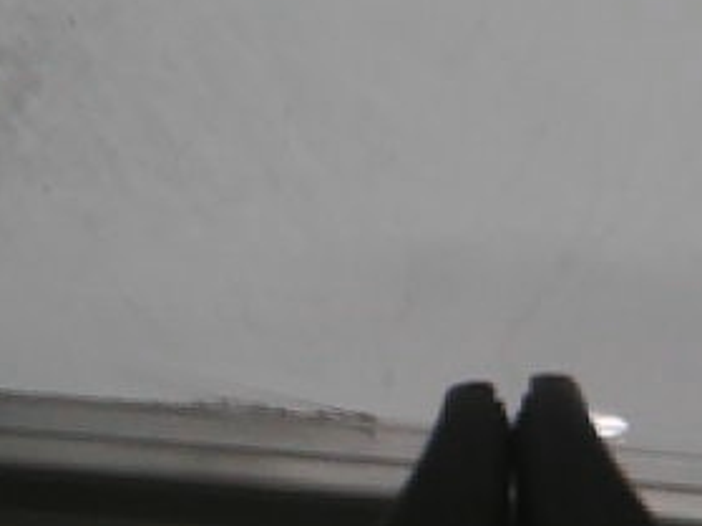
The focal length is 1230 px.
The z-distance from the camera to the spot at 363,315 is 32 cm.
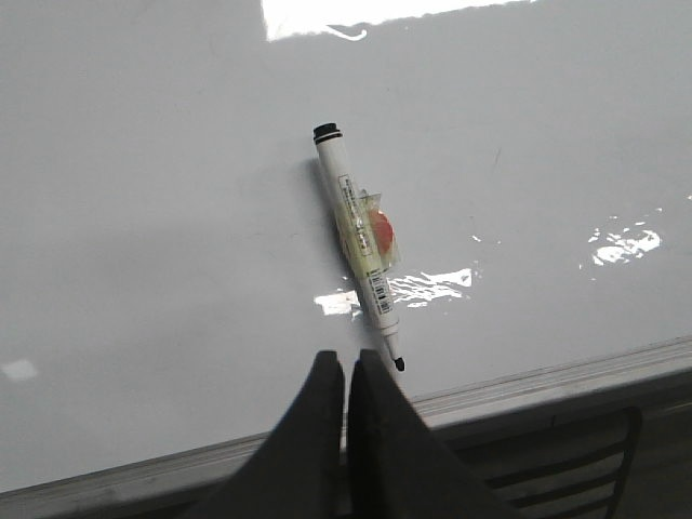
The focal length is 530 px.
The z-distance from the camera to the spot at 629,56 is 33 cm.
